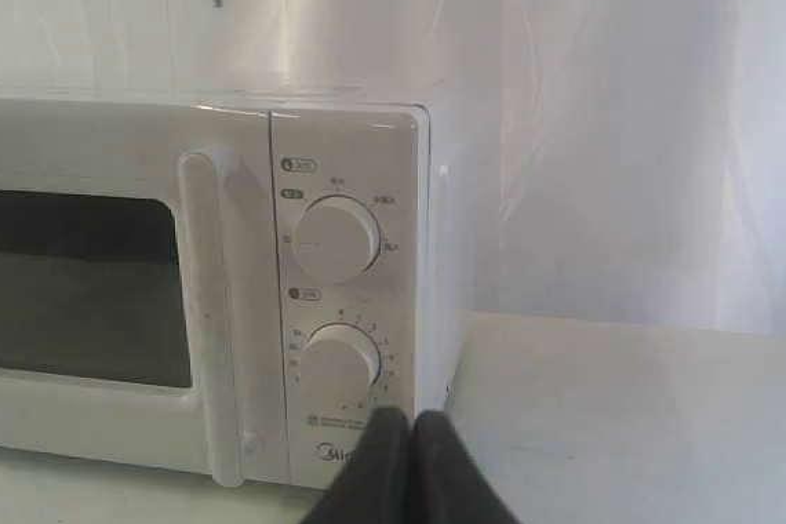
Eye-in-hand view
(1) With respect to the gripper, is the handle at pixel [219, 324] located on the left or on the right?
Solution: Easy: left.
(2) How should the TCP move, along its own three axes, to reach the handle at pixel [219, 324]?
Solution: Go 10.3 cm to the left, 8.5 cm down and 24.9 cm forward.
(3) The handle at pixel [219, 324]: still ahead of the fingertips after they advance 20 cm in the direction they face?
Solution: yep
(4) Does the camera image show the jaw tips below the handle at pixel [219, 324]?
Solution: Yep.
